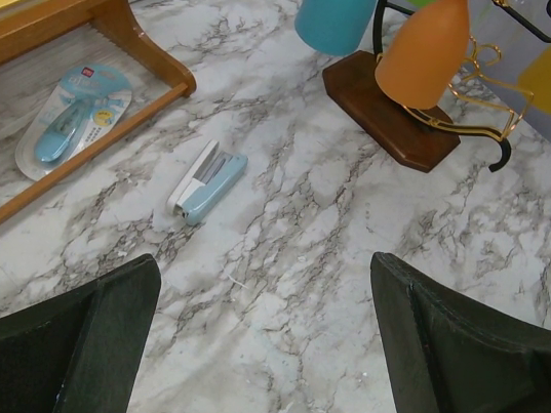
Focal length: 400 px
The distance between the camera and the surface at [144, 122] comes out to 0.49 m.
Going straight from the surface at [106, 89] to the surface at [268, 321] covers 0.33 m.
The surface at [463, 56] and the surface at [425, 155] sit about 0.16 m from each other.
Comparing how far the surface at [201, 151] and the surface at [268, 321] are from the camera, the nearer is the surface at [268, 321].
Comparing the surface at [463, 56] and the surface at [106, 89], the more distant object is the surface at [106, 89].
